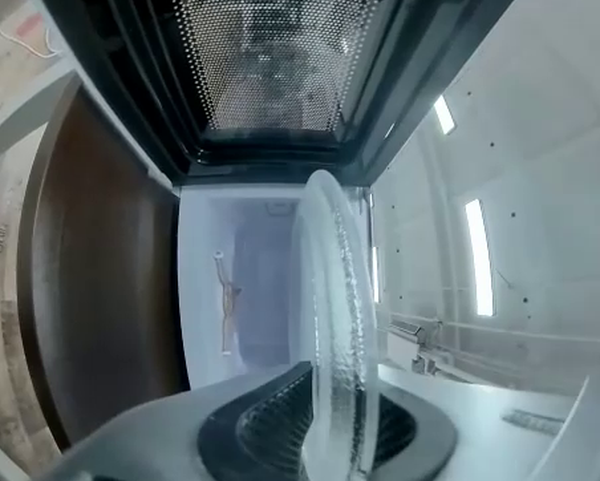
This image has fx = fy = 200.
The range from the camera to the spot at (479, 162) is 231 centimeters.
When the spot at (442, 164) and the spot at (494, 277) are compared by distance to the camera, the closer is the spot at (494, 277).
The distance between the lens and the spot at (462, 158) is 262 centimeters.
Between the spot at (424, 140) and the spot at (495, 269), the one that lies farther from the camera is the spot at (424, 140).
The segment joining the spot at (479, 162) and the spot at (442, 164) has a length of 75 centimeters.
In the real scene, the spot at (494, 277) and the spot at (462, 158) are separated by 193 centimeters, point to point.
